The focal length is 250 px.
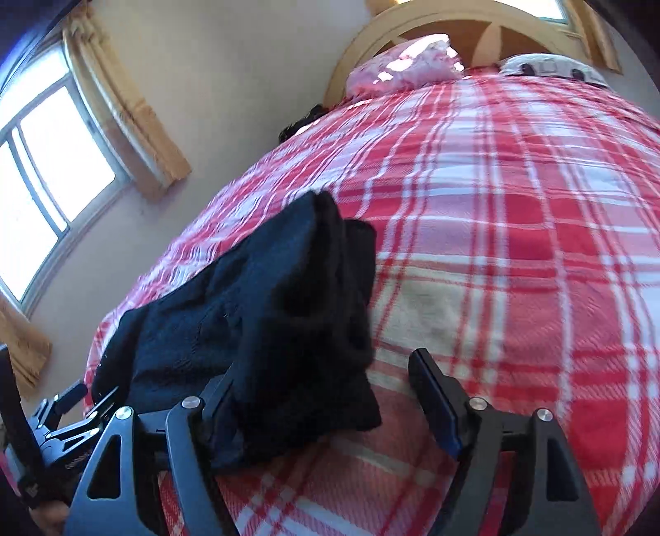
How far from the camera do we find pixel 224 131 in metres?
1.351

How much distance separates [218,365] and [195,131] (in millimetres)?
1655

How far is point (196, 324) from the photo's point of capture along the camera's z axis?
0.162 m

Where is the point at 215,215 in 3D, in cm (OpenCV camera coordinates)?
(-23.6, -13.9, 46.3)

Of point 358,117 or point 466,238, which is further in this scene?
point 358,117

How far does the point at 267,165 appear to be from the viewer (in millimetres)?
584

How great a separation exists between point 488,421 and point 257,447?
0.098 meters

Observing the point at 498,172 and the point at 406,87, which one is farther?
the point at 406,87

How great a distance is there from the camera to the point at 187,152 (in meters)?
1.197

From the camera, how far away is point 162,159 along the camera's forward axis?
95.9 cm

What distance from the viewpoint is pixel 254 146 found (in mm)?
1543

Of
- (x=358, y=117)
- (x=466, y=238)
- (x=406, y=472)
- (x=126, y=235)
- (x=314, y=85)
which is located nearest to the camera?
(x=406, y=472)

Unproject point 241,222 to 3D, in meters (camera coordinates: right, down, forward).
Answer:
(-0.138, -0.094, 0.360)

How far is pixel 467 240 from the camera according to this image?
0.497 ft

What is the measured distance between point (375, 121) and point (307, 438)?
0.649 meters

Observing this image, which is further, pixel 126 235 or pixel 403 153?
pixel 126 235

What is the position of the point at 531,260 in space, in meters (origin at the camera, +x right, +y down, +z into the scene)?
(0.120, -0.014, 0.117)

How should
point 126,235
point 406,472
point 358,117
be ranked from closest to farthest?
point 406,472, point 358,117, point 126,235

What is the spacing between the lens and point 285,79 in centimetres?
137.9

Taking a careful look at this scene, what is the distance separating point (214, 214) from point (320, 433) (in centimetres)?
49.1

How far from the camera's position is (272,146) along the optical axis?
5.418 feet

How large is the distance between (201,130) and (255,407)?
67.70 inches

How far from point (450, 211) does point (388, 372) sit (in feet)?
0.432
